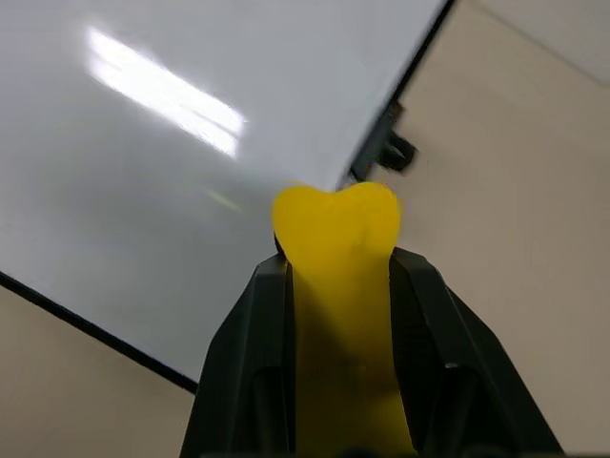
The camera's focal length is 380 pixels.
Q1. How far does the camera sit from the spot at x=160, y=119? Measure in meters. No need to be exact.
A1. Approx. 0.15 meters.

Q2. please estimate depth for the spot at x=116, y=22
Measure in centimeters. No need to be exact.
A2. Approx. 15 centimeters.

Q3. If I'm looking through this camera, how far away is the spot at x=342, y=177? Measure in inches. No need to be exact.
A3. Approx. 6 inches.

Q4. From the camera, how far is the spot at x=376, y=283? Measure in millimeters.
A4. Approx. 90 millimeters.

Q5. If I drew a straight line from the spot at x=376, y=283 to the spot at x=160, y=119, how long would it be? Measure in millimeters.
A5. Approx. 109 millimeters.

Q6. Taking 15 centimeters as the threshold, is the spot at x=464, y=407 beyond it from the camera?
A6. No.

